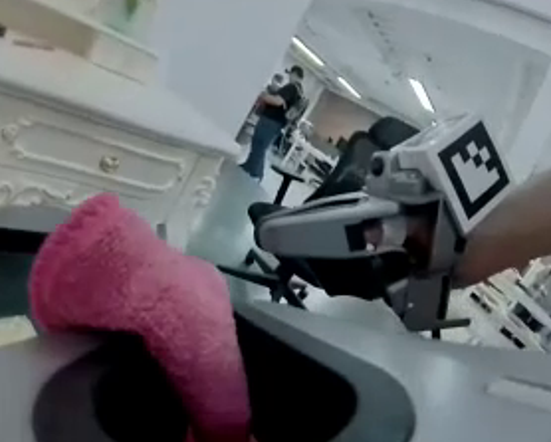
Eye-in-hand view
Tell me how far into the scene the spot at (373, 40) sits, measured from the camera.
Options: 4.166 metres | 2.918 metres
4.166 metres
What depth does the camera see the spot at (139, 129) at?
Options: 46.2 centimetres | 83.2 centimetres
46.2 centimetres
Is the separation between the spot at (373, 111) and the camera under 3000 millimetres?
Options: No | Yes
No
